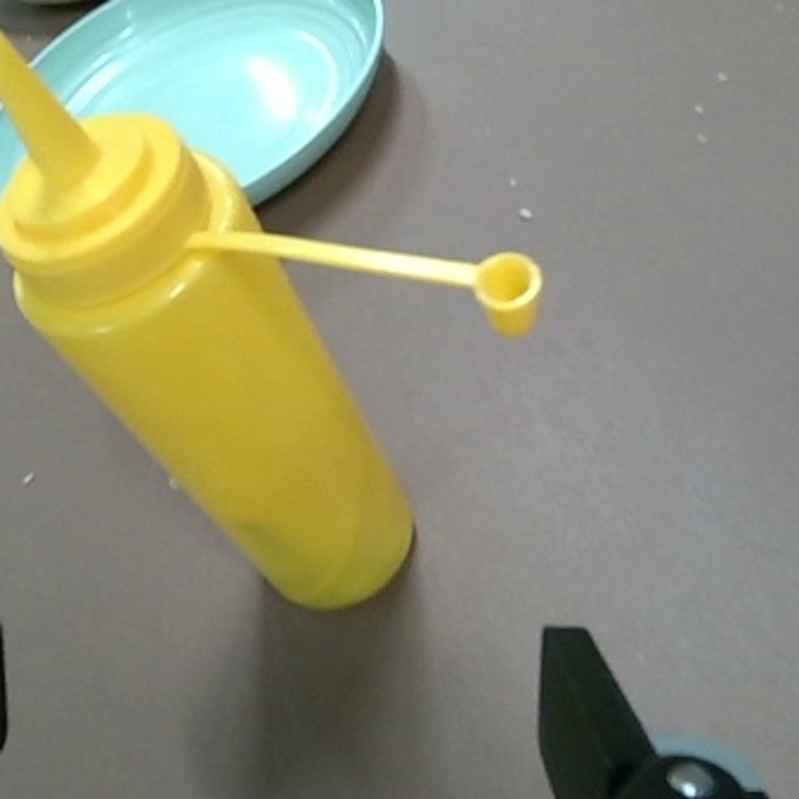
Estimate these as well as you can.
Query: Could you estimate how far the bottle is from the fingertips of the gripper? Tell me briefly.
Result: About 5.7 centimeters straight-line.
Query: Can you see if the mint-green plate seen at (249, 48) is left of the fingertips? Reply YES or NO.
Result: YES
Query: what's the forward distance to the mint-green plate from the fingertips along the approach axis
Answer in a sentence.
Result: I'd say 30.8 centimeters.
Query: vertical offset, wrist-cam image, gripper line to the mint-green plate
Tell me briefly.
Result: Estimate: 15.6 centimeters up.
